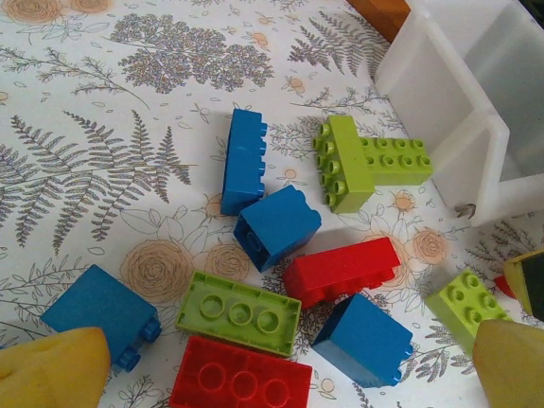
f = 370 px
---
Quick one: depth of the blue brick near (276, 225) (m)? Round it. About 0.21 metres.
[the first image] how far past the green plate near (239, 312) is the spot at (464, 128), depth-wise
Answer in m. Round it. About 0.05 metres.
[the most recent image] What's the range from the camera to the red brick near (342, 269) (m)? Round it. About 0.21 metres.
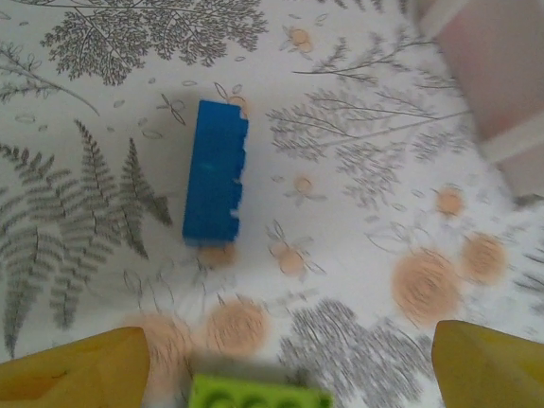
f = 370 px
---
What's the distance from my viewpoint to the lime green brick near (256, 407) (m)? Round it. About 0.16 metres.
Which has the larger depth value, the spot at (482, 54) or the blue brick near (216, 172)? The spot at (482, 54).
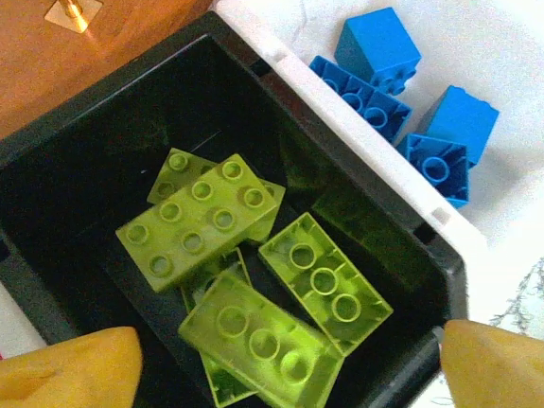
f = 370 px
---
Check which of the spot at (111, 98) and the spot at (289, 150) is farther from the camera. The spot at (289, 150).
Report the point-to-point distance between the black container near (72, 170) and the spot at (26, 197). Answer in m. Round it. About 0.02 metres.
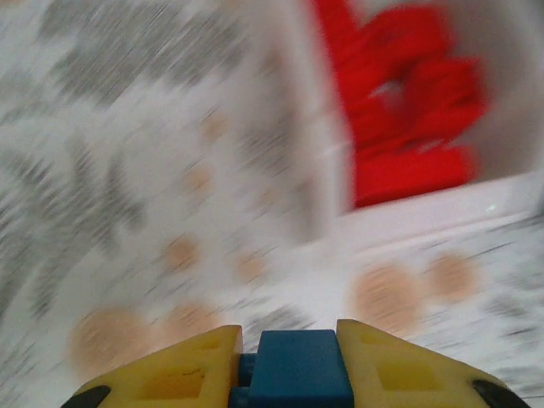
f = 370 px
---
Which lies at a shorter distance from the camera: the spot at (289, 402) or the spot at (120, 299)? The spot at (289, 402).
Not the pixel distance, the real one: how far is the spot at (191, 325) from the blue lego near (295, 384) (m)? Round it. About 0.14 metres.
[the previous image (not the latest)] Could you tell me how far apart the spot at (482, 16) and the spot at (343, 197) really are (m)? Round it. About 0.12 metres.
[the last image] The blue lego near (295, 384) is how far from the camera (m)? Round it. About 0.07 metres.
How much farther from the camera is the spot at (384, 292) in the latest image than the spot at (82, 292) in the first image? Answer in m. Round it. 0.03 metres.
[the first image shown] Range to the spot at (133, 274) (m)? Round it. About 0.21 metres.
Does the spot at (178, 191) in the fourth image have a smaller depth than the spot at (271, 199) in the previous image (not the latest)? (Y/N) N.
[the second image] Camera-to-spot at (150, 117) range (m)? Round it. About 0.20 metres.
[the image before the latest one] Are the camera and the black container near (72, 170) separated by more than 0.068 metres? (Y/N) Y.
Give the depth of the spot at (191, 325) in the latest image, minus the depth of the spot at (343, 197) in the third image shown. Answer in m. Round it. 0.04 metres.
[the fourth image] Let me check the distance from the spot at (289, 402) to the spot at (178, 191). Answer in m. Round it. About 0.17 metres.
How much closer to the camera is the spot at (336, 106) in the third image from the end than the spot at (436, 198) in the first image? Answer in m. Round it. 0.07 metres.
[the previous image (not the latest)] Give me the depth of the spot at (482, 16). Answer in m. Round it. About 0.18 metres.
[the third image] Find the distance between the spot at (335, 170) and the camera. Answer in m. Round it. About 0.14 metres.
